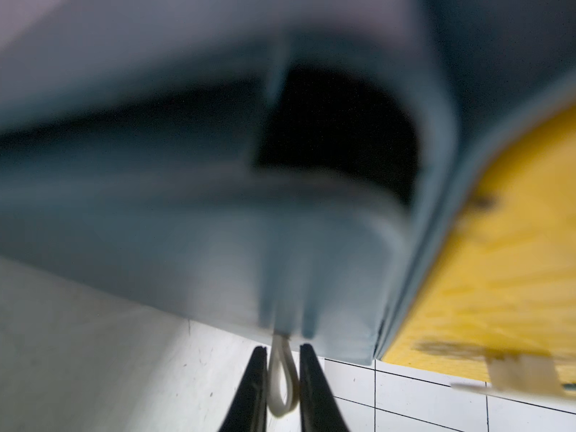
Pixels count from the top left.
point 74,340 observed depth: 5.9 cm
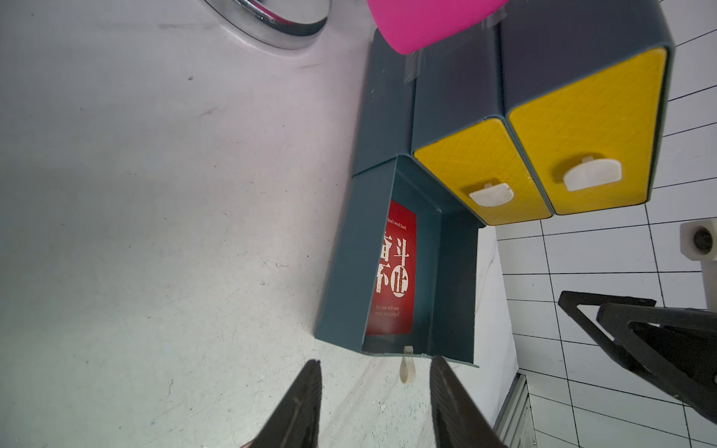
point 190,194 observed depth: 15.8 cm
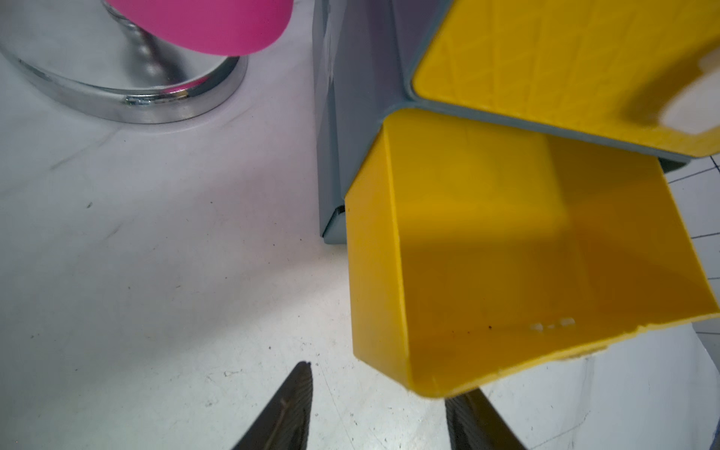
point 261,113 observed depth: 21.7 cm
